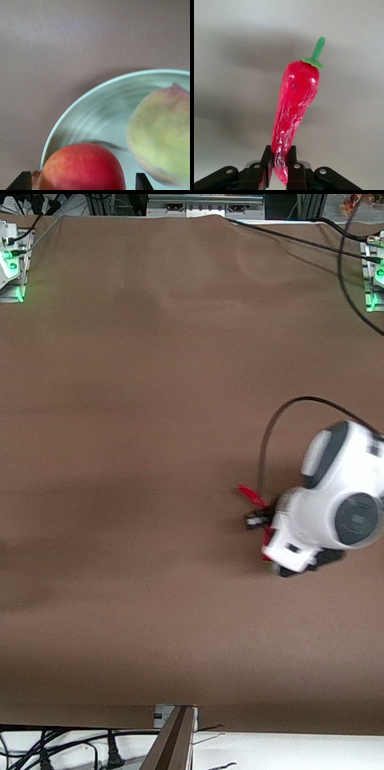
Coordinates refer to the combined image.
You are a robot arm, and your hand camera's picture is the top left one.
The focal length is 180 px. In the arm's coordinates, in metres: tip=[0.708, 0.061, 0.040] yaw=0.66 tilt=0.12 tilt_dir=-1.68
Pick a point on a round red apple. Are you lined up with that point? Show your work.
Round red apple: pixel (81, 182)
Where the gripper would land: (85, 176)
Offset right in the image ≈ 0.001 m
Offset up in the image ≈ 0.013 m (as if seen from straight overhead; perspective puts the point's pixel below the landing spot)
Image right, in the arm's axes = (cos(yaw), sin(yaw)) = (cos(0.66), sin(0.66)) = (0.790, 0.613)
Image up, in the arm's axes = (-sin(yaw), cos(yaw)) = (-0.613, 0.790)
Move = offset right × image right + offset up × image up = 0.001 × (0.790, 0.613) + 0.013 × (-0.613, 0.790) = (-0.007, 0.011) m
Goal = tip + move = (0.708, 0.061) + (-0.007, 0.011) = (0.701, 0.072) m
Length of the move = √((-0.007)² + 0.011²) = 0.013 m
Lined up (within 0.02 m)? 0.013 < 0.02, so yes
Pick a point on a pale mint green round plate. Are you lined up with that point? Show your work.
Pale mint green round plate: pixel (100, 116)
Where the gripper would land: (85, 176)
Offset right in the image ≈ 0.013 m
Offset up in the image ≈ 0.051 m
Image right, in the arm's axes = (cos(yaw), sin(yaw)) = (cos(0.66), sin(0.66)) = (0.790, 0.613)
Image up, in the arm's axes = (-sin(yaw), cos(yaw)) = (-0.613, 0.790)
Move = offset right × image right + offset up × image up = 0.013 × (0.790, 0.613) + 0.051 × (-0.613, 0.790) = (-0.021, 0.048) m
Goal = tip + move = (0.708, 0.061) + (-0.021, 0.048) = (0.687, 0.109) m
Length of the move = √((-0.021)² + 0.048²) = 0.052 m
Lined up (within 0.02 m)? 0.052 ≥ 0.02, so no
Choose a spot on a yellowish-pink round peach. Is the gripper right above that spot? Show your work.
Yellowish-pink round peach: pixel (181, 139)
Where the gripper would land: (85, 176)
Offset right in the image ≈ 0.066 m
Offset up in the image ≈ 0.053 m
Image right, in the arm's axes = (cos(yaw), sin(yaw)) = (cos(0.66), sin(0.66)) = (0.790, 0.613)
Image up, in the arm's axes = (-sin(yaw), cos(yaw)) = (-0.613, 0.790)
Move = offset right × image right + offset up × image up = 0.066 × (0.790, 0.613) + 0.053 × (-0.613, 0.790) = (0.020, 0.082) m
Goal = tip + move = (0.708, 0.061) + (0.020, 0.082) = (0.728, 0.143) m
Length of the move = √(0.020² + 0.082²) = 0.084 m
Lined up (within 0.02 m)? 0.084 ≥ 0.02, so no
